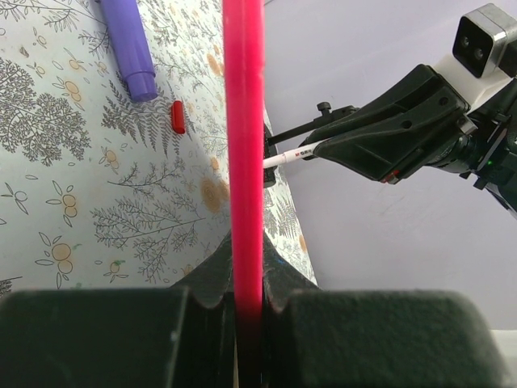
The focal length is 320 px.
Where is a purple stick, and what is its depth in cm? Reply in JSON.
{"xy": [123, 19], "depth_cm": 29.6}
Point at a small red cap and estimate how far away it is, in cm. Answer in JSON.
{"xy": [176, 109], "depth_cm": 37.1}
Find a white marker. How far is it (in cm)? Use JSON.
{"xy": [300, 153], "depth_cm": 29.3}
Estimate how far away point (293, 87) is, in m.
0.791
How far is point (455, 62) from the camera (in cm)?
27.4
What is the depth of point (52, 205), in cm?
20.5
